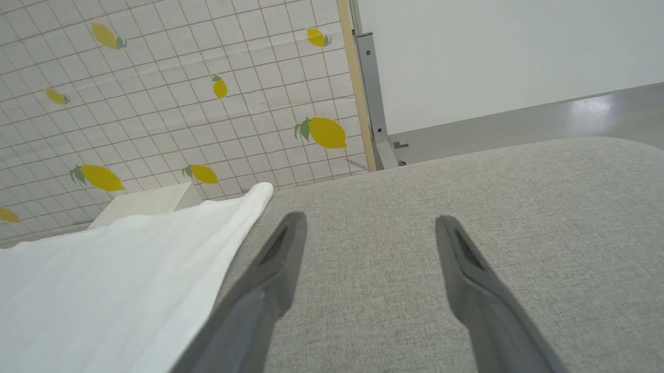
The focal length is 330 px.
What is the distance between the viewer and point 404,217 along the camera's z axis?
0.800ft

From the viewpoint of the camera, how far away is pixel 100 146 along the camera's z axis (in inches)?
32.43

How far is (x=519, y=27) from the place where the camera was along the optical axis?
2.699 feet

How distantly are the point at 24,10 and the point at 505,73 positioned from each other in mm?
1117

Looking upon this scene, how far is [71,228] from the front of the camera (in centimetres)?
97.6

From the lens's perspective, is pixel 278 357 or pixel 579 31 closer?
pixel 278 357

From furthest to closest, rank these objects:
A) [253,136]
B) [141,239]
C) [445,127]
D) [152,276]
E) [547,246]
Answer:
[445,127] → [253,136] → [141,239] → [152,276] → [547,246]

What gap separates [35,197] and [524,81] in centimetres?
139.2

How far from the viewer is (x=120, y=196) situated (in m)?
0.903

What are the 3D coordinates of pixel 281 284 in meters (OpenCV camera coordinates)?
(-0.013, 0.027, 0.089)

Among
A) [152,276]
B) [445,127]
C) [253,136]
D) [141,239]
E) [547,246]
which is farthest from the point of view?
[445,127]

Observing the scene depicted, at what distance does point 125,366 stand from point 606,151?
38.9 cm

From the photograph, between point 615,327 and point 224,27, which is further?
point 224,27

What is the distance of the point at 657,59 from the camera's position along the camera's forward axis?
2.805 feet

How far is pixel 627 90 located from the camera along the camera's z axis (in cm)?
99.2

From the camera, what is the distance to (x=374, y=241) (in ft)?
0.750

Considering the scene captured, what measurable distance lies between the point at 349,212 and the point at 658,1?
1120mm

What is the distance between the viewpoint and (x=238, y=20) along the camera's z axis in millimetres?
661

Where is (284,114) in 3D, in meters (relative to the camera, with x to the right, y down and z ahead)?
(-0.107, -0.167, 0.768)

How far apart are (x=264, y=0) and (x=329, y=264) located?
60.2 centimetres

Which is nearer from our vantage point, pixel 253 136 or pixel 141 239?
pixel 141 239

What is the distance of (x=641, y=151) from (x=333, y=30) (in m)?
0.562

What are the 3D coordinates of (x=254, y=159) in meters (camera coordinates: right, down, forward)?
(-0.192, -0.068, 0.838)
